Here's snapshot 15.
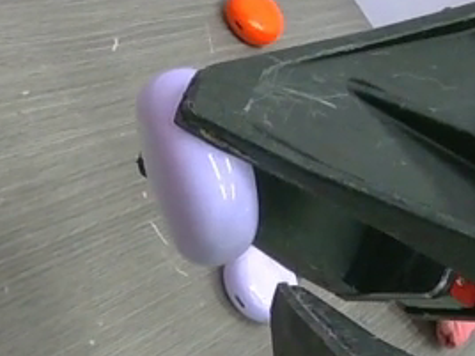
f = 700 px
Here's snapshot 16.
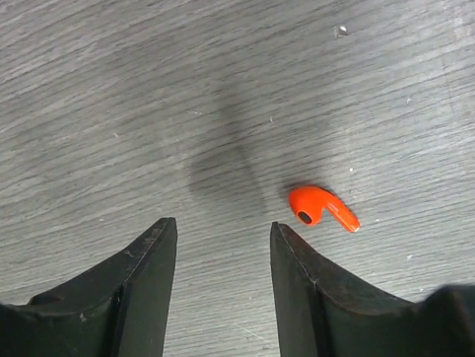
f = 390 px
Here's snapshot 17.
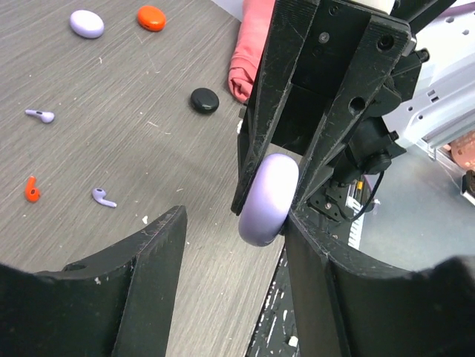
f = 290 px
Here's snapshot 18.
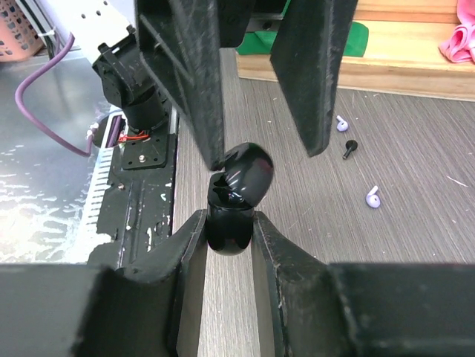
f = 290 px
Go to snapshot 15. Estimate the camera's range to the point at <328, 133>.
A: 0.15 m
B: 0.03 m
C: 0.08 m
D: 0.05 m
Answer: A
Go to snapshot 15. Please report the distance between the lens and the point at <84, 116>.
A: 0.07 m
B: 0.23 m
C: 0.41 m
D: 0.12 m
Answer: C
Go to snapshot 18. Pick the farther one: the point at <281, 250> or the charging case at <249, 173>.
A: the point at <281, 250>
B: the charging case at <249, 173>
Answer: B
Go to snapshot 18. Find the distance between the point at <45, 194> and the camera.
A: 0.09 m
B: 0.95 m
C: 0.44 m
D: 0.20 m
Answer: C
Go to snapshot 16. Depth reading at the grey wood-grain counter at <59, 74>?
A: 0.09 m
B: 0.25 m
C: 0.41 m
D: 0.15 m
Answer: D
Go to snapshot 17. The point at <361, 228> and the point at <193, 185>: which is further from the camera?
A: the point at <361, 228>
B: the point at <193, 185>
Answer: A
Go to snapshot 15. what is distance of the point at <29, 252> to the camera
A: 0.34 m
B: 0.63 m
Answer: A
